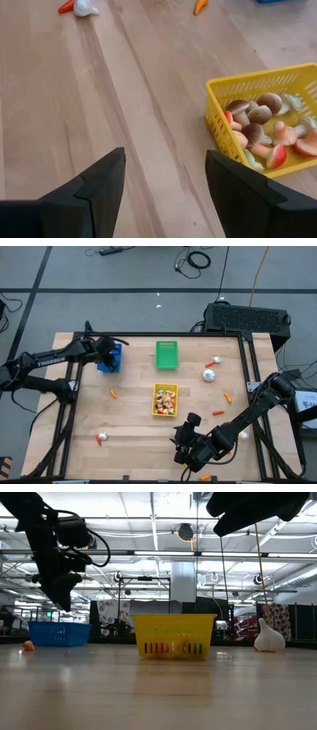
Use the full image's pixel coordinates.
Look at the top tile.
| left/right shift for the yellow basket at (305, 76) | Right 18.5 centimeters |
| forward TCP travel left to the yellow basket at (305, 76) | 17.2 centimeters |
